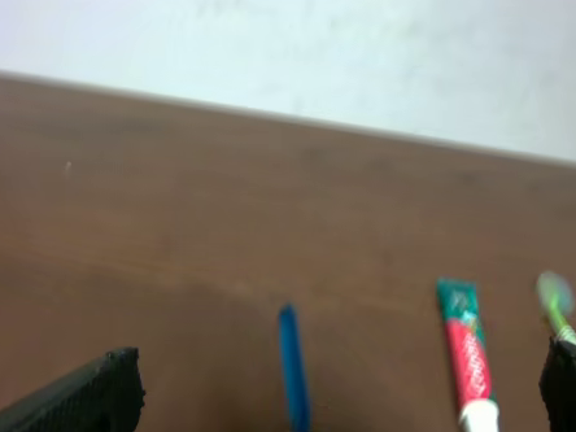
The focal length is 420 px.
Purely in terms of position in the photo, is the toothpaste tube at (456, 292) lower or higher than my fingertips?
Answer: The toothpaste tube at (456, 292) is higher in the photo.
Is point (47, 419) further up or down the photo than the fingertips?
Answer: Point (47, 419) is further down in the photo.
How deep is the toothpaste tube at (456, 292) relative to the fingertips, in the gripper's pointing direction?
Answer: Approximately 209 millimeters.
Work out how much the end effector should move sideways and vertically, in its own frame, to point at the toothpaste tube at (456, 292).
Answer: Shift 99 millimeters right and 132 millimeters down.
